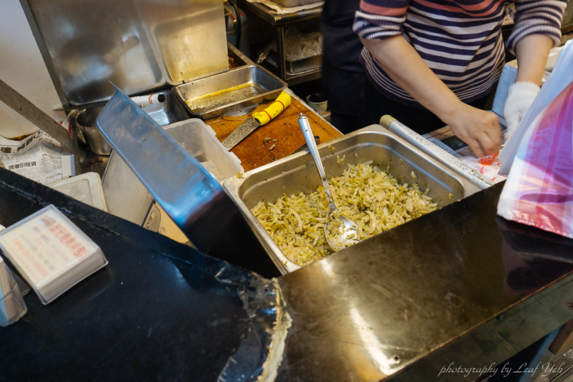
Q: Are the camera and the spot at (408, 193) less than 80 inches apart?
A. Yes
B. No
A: A. Yes
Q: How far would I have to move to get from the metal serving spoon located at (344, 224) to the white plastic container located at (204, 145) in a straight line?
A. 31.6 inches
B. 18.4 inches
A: B. 18.4 inches
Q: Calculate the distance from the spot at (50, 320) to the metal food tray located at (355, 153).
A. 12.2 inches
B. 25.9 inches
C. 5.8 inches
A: B. 25.9 inches
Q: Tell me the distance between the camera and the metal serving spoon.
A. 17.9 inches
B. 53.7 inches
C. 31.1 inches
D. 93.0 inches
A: C. 31.1 inches
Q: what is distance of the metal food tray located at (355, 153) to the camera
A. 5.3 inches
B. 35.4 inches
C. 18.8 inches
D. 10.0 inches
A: B. 35.4 inches
